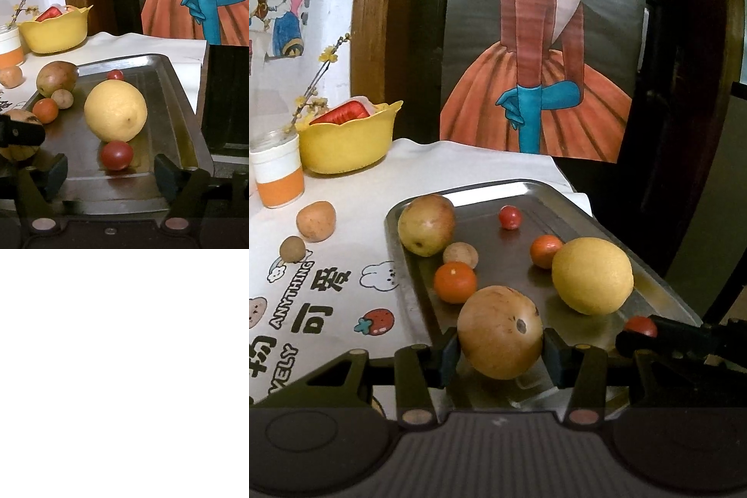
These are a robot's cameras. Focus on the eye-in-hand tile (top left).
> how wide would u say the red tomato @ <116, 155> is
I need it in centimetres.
Roughly 2.5 centimetres.
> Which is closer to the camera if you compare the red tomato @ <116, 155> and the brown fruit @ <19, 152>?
the red tomato
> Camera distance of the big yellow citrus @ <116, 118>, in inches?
About 7.1 inches from the camera.
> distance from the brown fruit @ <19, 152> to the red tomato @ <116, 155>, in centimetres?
The distance is about 9.2 centimetres.
